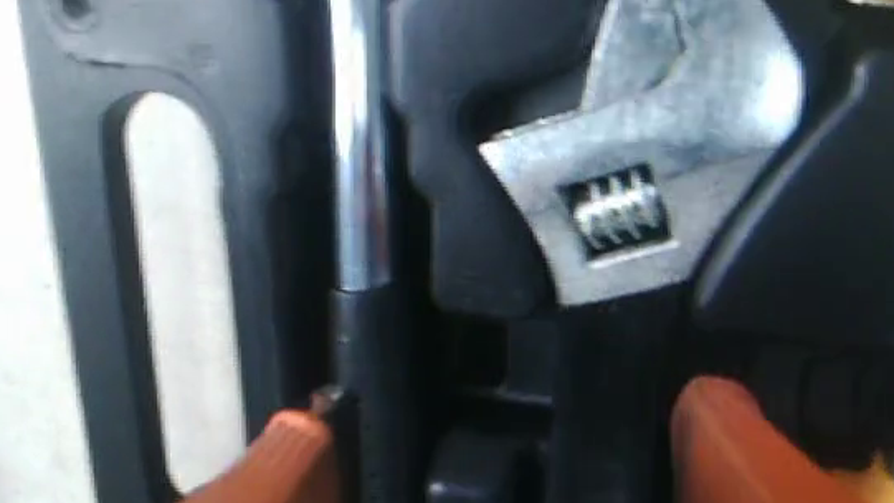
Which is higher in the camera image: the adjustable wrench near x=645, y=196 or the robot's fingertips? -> The adjustable wrench near x=645, y=196 is higher in the camera image.
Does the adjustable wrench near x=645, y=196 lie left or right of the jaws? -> Right for the adjustable wrench near x=645, y=196.
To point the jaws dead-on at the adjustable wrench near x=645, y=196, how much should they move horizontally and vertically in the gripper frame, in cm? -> Move 1.9 cm to the right and 3.2 cm up.
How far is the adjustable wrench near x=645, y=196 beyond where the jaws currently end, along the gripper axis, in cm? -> 2.0 cm in the pointing direction.
